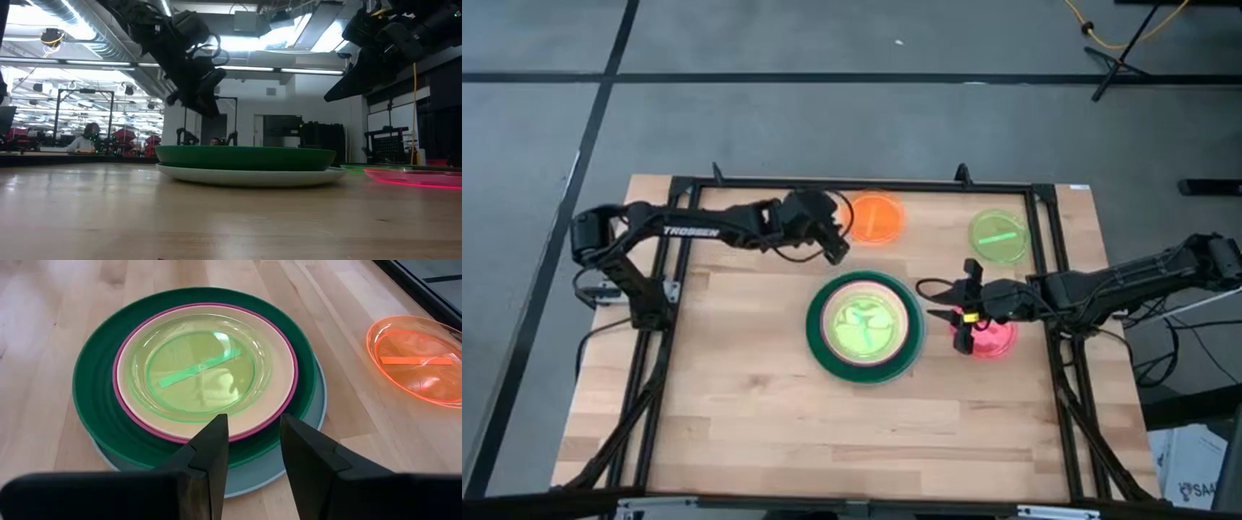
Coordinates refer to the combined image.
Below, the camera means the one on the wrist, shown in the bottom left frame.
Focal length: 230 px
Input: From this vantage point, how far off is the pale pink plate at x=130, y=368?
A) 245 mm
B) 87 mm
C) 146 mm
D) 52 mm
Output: A) 245 mm
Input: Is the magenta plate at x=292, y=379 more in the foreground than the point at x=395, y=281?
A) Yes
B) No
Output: A) Yes
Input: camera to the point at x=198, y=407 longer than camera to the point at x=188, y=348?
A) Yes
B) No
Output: B) No
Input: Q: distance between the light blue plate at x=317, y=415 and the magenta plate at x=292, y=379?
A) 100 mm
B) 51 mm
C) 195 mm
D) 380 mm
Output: B) 51 mm
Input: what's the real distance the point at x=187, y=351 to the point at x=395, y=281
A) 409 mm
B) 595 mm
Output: A) 409 mm
